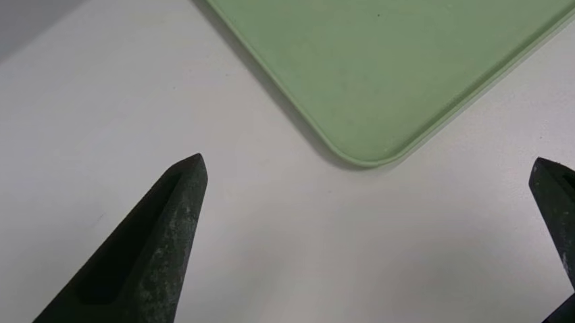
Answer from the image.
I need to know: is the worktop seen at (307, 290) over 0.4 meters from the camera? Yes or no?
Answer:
no
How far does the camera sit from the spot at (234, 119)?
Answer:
0.302 meters
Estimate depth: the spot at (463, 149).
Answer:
0.286 meters
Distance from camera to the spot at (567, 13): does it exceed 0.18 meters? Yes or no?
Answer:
yes
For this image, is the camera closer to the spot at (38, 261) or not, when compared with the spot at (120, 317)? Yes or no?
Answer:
no
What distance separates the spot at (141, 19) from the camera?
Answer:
0.321 meters
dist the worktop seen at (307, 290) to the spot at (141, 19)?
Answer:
0.219 meters
